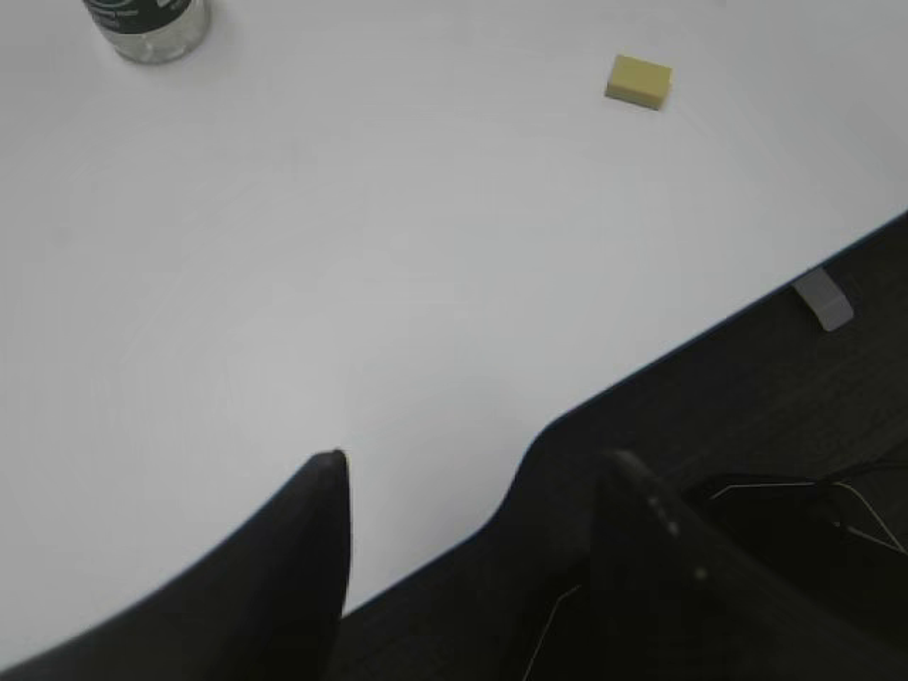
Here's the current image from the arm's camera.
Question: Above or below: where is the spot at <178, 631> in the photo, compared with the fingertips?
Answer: below

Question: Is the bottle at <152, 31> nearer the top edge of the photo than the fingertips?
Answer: yes

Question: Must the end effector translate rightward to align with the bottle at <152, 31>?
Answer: no

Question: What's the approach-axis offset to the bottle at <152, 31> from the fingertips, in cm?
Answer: around 30.0 cm

